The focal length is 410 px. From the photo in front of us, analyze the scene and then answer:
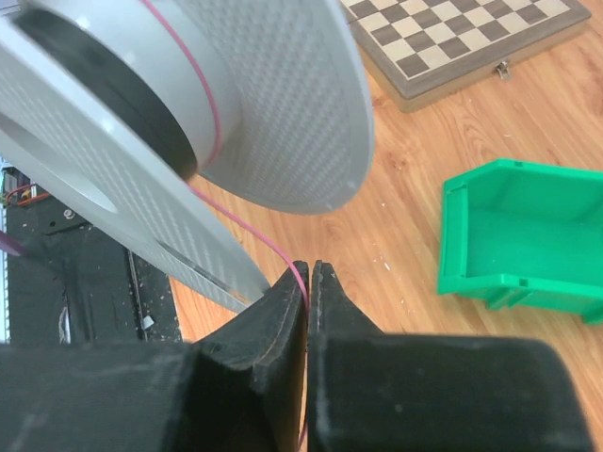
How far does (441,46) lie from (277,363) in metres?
0.521

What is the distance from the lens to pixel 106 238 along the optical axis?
17.31 inches

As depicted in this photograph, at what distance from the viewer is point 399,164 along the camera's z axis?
0.453 metres

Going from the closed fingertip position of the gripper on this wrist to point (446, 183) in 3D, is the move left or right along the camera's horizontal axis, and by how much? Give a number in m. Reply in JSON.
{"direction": "right", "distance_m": 0.145}

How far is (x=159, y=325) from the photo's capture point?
0.415m

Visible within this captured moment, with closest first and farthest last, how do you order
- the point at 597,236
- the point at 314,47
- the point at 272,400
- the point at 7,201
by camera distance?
the point at 272,400 → the point at 314,47 → the point at 597,236 → the point at 7,201

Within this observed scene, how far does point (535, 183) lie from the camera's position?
1.179ft

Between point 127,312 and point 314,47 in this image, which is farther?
point 127,312

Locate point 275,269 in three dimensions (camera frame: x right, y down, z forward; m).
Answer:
(-0.026, 0.044, 0.413)

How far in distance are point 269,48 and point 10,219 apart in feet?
1.484

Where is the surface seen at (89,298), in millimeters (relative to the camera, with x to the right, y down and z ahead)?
(-211, 72, 413)

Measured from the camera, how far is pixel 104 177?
118 millimetres

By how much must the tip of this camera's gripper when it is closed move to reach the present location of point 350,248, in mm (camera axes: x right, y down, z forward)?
(48, 6, 266)

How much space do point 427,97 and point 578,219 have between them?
0.700 ft

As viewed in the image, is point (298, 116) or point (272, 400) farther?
point (298, 116)

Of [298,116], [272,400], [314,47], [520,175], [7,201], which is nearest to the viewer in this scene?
[272,400]

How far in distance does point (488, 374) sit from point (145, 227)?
0.132 metres

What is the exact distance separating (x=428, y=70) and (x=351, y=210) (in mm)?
203

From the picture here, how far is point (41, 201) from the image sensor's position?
0.460 m

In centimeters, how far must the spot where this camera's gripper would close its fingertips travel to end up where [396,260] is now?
27.4

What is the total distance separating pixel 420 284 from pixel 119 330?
0.295 meters

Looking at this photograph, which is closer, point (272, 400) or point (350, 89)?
point (272, 400)

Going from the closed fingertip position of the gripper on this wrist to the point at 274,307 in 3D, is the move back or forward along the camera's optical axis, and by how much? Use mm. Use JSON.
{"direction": "back", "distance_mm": 51}

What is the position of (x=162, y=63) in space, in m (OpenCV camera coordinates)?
(-0.046, -0.054, 0.136)

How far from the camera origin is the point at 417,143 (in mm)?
464

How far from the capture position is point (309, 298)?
0.119m

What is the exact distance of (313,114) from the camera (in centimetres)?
14.1
